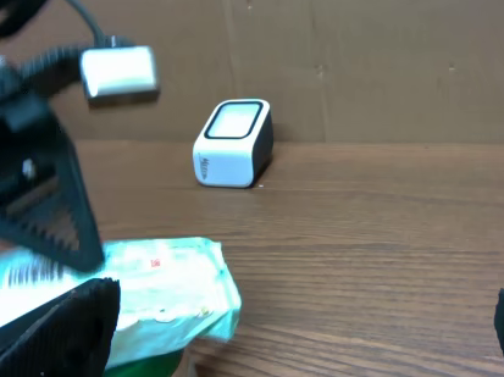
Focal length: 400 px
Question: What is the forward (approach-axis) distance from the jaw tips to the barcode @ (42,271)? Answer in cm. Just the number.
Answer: 9.2

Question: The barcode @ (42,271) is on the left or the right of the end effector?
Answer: left

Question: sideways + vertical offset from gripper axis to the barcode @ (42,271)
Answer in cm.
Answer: 14.3 to the left, 7.2 down

